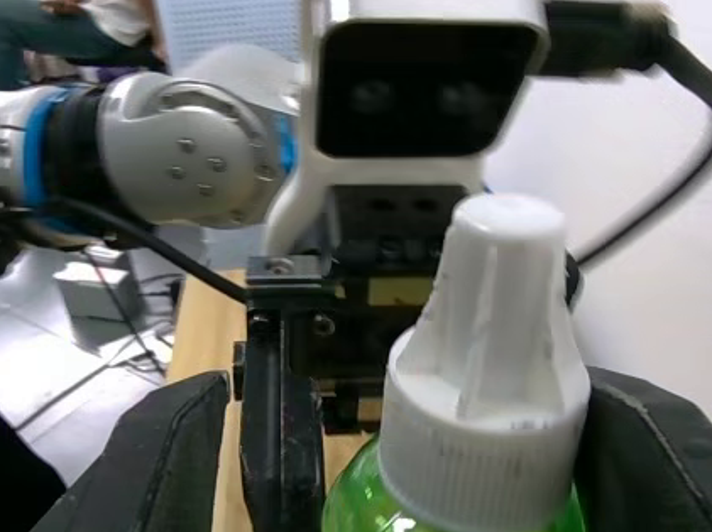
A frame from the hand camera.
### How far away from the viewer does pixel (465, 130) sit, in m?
The camera is 0.147 m from pixel (465, 130).

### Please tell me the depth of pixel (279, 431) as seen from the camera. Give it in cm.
13.2 cm from the camera.

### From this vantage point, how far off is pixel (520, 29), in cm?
Roughly 12.0 cm.

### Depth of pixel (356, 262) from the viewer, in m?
Looks like 0.154 m.

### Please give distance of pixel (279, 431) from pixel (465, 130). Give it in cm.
7.5 cm or so.

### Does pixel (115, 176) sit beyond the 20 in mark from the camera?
No

